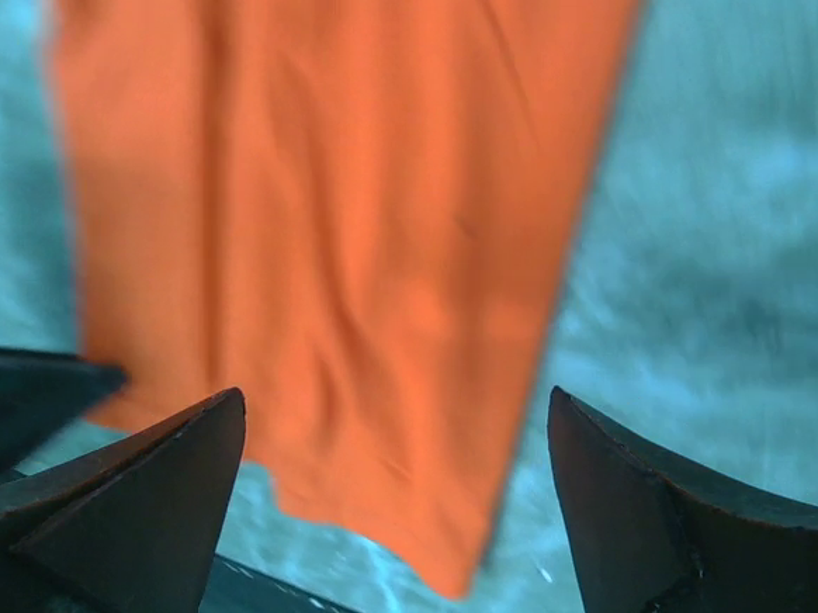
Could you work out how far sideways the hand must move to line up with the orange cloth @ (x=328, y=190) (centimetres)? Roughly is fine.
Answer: Left 3 centimetres
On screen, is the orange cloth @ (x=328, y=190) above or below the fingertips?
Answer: Above
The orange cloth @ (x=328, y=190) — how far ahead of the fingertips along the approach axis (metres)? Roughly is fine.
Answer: 0.09 metres
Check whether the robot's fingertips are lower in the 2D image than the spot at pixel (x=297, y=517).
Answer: No
